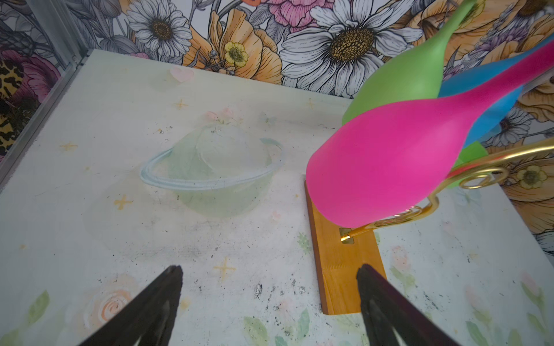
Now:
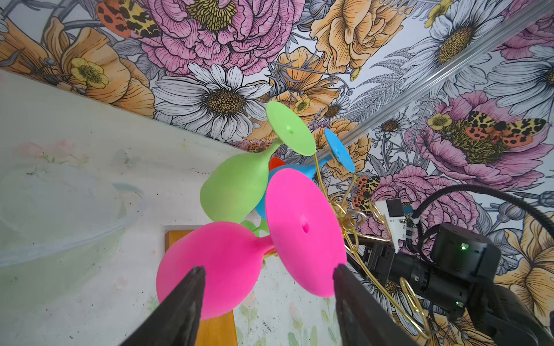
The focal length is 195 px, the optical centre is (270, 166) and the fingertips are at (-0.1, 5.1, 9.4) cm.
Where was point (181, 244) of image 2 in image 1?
[333, 139]
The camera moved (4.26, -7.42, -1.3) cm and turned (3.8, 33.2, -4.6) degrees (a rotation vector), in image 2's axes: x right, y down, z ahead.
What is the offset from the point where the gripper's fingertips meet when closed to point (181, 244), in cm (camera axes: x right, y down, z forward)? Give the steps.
In image 1: (333, 139)
Lens distortion: small
Without the rotation = (333, 139) rotated by (-3.8, -33.2, 4.6) degrees = (218, 153)
Disparity in y = 153 - 244 = -91 px
Pixels from centre = 153 - 166 = -13 px
Depth = (focal length * move down - pixels from centre * move ahead) / disparity = (195 * (-7.42) - (-13) * (-1.3)) / (-91) = (-1446.9 - 16.9) / (-91) = -1463.8 / (-91) = 16.1 cm
Right of the camera ≈ -7.4 cm
Down from the camera ≈ 6.0 cm
Offset = (right, down, depth) - fingertips = (-7.4, 6.0, 16.1) - (-0.1, 5.1, 9.4) = (-7.3, 0.9, 6.7) cm
If I closed now, would that point be between the fingertips? no
